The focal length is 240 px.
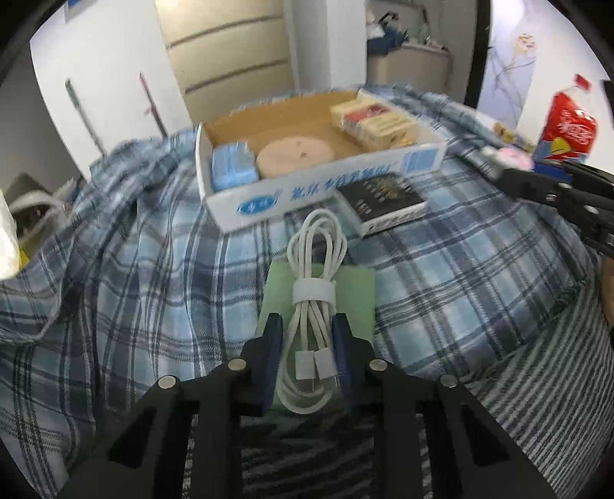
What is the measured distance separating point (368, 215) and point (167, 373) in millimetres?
176

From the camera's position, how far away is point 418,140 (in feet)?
0.742

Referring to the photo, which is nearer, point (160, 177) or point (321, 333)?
point (321, 333)

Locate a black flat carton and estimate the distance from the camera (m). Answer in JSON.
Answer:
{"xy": [380, 207], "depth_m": 0.166}

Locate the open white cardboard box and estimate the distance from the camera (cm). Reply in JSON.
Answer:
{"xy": [319, 188], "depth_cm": 18.3}

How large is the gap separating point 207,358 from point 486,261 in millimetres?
221

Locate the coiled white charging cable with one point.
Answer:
(313, 326)

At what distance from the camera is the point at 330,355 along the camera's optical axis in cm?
10.9

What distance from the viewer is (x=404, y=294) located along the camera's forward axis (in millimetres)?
148

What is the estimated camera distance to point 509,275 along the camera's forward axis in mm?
145

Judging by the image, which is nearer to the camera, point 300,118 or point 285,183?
point 285,183

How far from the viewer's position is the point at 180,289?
0.529ft

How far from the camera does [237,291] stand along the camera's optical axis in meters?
0.160

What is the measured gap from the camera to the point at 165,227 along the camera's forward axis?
206 millimetres

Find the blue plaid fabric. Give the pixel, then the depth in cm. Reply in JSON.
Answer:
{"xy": [154, 276], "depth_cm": 15.9}

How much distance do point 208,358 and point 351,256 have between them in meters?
0.120

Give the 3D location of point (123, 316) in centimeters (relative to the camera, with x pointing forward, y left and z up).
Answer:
(15.1, 15.6, -4.9)

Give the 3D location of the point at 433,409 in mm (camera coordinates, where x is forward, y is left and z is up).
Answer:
(59, -42, -50)

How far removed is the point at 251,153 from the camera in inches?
8.88

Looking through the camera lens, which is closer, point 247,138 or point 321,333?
point 321,333

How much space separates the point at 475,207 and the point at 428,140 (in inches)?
3.53
